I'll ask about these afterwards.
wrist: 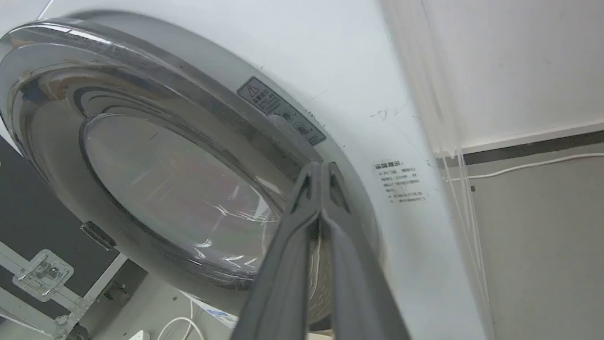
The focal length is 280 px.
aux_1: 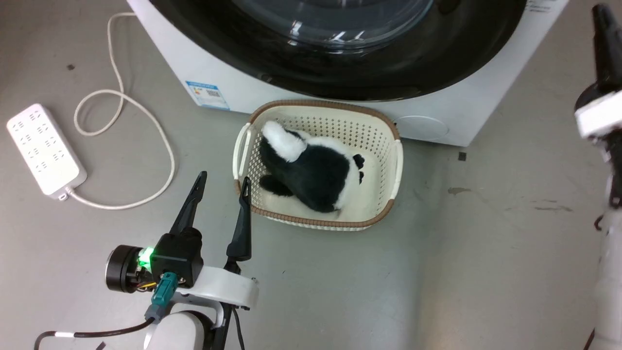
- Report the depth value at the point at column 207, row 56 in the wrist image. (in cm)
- 18 cm.
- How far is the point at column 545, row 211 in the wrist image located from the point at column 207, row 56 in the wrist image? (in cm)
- 78 cm.
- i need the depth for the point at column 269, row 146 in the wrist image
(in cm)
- 17 cm.
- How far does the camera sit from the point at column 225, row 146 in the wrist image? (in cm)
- 18 cm.
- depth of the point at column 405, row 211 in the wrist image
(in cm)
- 24 cm.
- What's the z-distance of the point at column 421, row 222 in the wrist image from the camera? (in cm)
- 24 cm.
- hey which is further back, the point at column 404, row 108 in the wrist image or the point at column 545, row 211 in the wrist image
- The point at column 545, row 211 in the wrist image.
